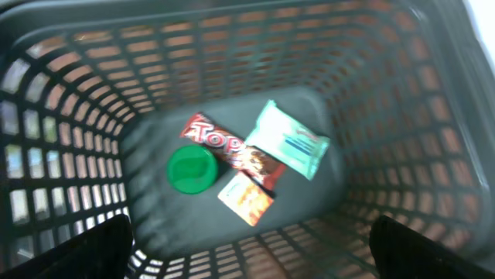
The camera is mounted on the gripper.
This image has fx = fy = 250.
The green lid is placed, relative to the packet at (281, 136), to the left in this shot.
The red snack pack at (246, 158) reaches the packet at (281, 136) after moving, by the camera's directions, 59 millimeters right, 36 millimeters up and 11 millimeters forward.
